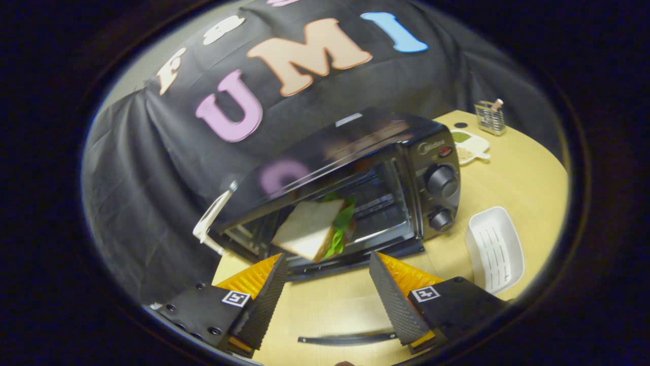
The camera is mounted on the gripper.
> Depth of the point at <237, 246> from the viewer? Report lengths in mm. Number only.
213
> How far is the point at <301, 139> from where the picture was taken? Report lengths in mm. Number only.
606
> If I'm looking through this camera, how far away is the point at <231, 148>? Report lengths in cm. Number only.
61.9
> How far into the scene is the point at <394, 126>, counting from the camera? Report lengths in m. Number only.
0.155
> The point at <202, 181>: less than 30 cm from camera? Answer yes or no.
No
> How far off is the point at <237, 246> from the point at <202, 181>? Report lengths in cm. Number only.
74.1
